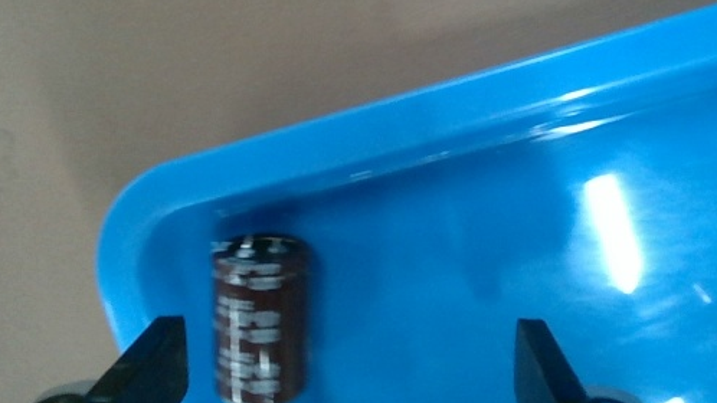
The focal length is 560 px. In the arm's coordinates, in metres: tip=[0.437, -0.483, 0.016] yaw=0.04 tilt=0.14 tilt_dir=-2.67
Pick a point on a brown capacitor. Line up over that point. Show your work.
Brown capacitor: pixel (259, 321)
Where the gripper would land: (362, 317)
Error right in the picture ≈ -0.025 m
Error up in the picture ≈ 0.012 m
Picture right, in the arm's axes = (cos(yaw), sin(yaw)) = (cos(0.04), sin(0.04)) = (0.999, 0.040)
Picture up, in the arm's axes = (-sin(yaw), cos(yaw)) = (-0.040, 0.999)
Move = error right × picture right + error up × picture up = -0.025 × (0.999, 0.040) + 0.012 × (-0.040, 0.999) = (-0.025, 0.011) m
Target = tip + move = (0.437, -0.483) + (-0.025, 0.011) = (0.412, -0.472) m
Distance to move = √((-0.025)² + 0.011²) = 0.027 m
Lined up to begin with (within 0.02 m)? 0.027 ≥ 0.02, so no
